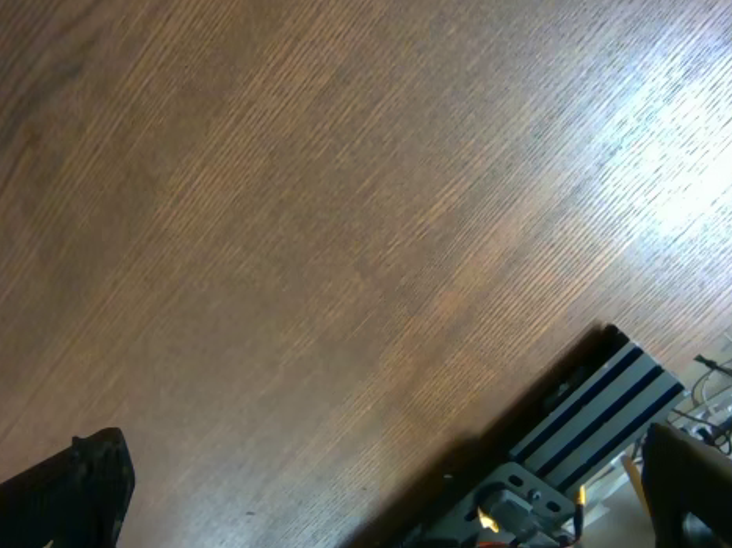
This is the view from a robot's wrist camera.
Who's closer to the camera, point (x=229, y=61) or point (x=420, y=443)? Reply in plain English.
Should be point (x=229, y=61).

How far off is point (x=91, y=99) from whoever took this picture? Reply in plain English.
0.259 m, roughly.

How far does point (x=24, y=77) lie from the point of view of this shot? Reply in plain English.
It's about 0.255 m away.

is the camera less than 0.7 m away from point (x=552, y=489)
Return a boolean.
True

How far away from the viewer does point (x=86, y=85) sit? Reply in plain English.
Around 0.257 m.

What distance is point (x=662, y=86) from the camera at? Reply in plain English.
It's 0.258 m away.

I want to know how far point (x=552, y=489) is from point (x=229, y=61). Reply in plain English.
They're about 0.313 m apart.

